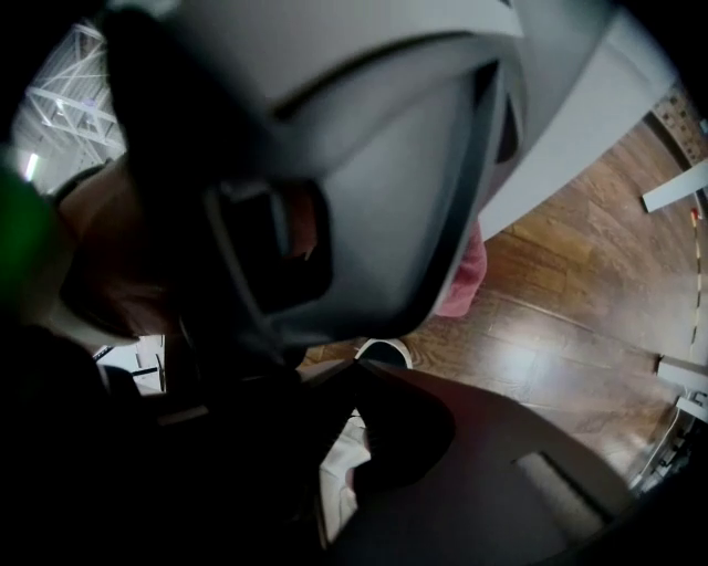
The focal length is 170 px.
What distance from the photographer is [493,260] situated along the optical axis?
0.705 feet

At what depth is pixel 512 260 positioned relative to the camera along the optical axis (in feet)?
0.671

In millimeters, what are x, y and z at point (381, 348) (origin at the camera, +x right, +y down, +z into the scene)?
(36, 114, 253)

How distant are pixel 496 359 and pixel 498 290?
4.41 inches

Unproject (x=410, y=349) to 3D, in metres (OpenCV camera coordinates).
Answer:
(0.084, 0.116, 0.249)

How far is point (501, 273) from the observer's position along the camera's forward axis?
21.0 centimetres

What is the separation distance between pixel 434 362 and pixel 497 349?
10.4 centimetres

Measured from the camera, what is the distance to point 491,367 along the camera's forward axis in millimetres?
205

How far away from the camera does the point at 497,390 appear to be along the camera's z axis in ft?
0.646

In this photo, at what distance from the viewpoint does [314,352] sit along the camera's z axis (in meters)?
0.302

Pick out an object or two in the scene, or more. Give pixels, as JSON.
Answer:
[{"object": "cloth", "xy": [470, 278]}]

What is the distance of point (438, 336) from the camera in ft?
0.777

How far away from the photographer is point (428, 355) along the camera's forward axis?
0.785 ft
